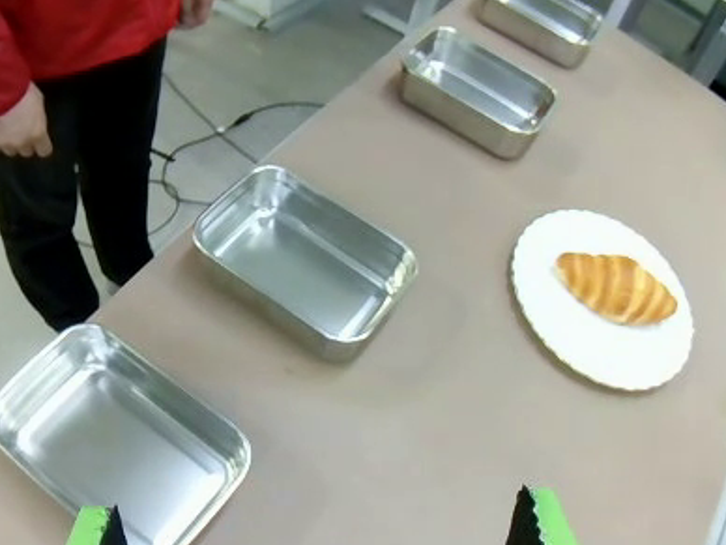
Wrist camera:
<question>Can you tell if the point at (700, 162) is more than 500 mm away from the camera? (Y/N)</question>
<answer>Y</answer>
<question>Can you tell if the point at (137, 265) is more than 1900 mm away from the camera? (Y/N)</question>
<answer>N</answer>
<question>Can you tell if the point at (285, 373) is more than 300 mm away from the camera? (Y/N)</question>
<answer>Y</answer>
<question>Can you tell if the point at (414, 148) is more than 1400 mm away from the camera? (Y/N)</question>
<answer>N</answer>
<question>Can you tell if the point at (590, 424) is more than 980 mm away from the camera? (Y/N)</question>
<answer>N</answer>
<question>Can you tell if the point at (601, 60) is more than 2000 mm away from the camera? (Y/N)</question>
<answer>N</answer>
